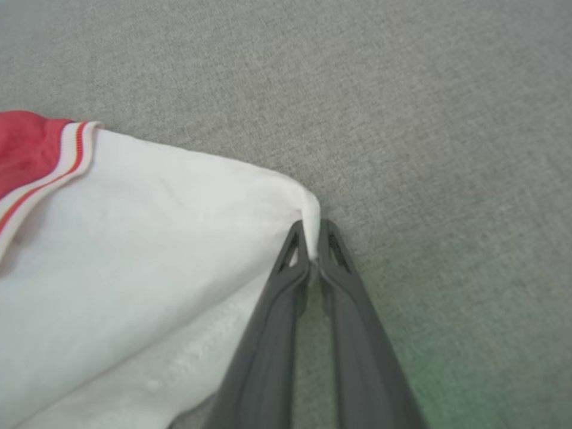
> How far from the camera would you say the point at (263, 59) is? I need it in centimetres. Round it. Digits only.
14
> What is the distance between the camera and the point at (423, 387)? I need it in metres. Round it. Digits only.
0.09
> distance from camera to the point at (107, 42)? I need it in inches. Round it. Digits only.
6
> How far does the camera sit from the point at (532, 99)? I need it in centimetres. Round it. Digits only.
11
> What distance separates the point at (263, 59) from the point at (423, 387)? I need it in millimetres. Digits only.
147
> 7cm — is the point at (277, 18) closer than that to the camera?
no
